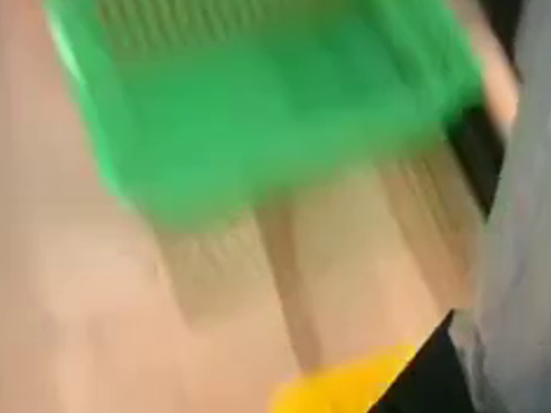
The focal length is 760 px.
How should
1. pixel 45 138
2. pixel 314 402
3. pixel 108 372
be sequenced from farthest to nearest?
pixel 45 138, pixel 108 372, pixel 314 402

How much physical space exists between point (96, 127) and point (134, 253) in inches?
2.32

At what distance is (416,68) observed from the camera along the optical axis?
338mm

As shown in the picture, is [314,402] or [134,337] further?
[134,337]

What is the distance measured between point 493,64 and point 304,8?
0.322 feet

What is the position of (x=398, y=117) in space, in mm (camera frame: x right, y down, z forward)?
(51, -37, 310)

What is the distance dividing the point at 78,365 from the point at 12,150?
0.105 meters

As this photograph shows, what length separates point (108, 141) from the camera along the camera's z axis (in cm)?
29.8

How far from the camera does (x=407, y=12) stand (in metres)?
0.333

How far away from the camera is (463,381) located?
0.254ft

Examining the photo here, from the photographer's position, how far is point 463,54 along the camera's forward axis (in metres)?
0.301

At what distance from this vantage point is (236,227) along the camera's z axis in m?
0.330

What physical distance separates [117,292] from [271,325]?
63mm

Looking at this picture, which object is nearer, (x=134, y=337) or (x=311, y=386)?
(x=311, y=386)

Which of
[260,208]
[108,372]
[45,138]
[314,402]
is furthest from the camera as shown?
[45,138]

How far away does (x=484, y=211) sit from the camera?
1.068 feet

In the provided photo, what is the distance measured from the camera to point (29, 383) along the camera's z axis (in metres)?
0.305

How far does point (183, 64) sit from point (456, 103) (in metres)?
0.134

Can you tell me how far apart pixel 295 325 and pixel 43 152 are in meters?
0.137

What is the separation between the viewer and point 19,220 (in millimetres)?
339

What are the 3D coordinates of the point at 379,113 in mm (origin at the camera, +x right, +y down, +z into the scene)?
(42, -37, 299)

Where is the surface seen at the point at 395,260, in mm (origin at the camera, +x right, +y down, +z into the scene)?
(52, 23, 317)

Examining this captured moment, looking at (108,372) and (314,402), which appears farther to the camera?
(108,372)
